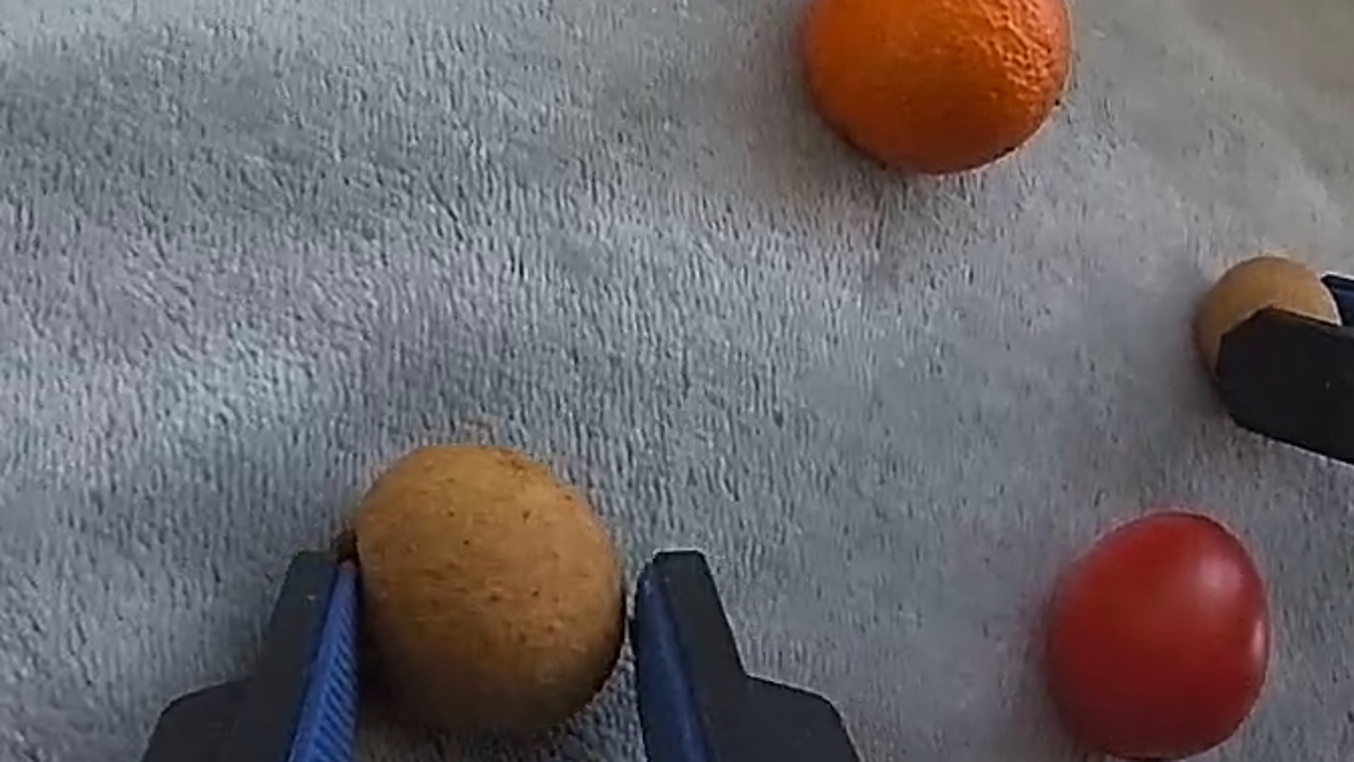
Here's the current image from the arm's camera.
[request] If you guide a person facing the camera toward the glossy red tomato @ [1155, 644] by clock directions, with 12 straight ahead, is it closer to 9 o'clock or 3 o'clock?
[A] 3 o'clock
[B] 9 o'clock
[reply] B
[request] When handing tools across in bottom-to-top image order, which of the whole orange mandarin @ [931, 25] or the round tan-brown speckled fruit @ [484, 563] passes over first?
[A] the whole orange mandarin
[B] the round tan-brown speckled fruit
[reply] B
[request] In image pixel coordinates, with x growing rightward, does the whole orange mandarin @ [931, 25] have a smaller x value than the glossy red tomato @ [1155, 644]?
[A] no
[B] yes
[reply] B
[request] Suppose I flip the picture like a mirror. Where does the round tan-brown speckled fruit @ [484, 563] land relative to the whole orange mandarin @ [931, 25]: left or right?
[A] left
[B] right
[reply] B
